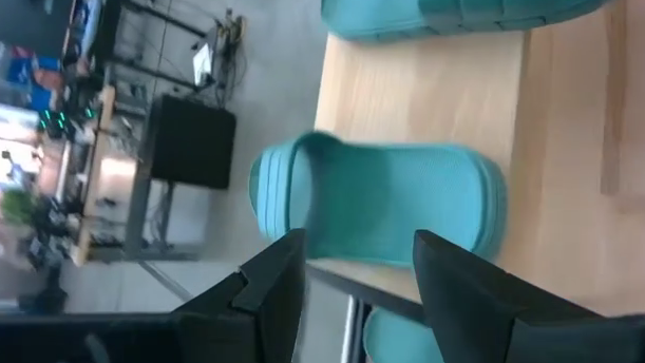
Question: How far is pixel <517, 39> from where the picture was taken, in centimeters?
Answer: 22.4 centimeters.

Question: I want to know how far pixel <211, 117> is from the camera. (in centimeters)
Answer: 250.9 centimeters.

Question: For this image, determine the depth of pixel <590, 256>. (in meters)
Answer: 0.292 meters.

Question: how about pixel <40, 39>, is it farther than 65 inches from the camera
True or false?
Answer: True.

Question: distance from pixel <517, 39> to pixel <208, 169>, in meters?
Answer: 2.455 meters.

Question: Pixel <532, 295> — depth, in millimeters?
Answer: 63 millimeters.

